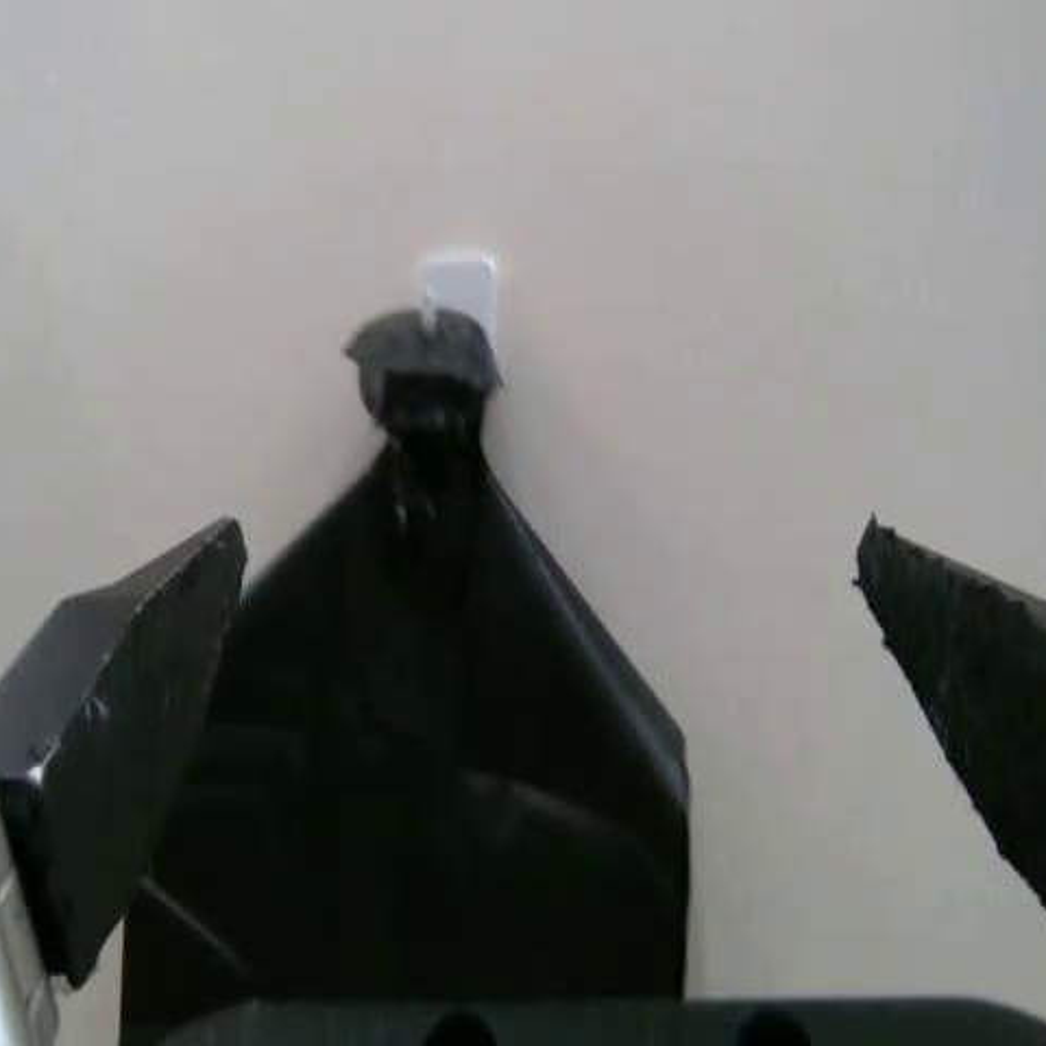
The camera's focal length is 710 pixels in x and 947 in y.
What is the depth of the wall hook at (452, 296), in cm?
42.0
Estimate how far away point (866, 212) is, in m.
0.331
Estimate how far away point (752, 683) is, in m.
0.333
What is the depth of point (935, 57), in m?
0.325
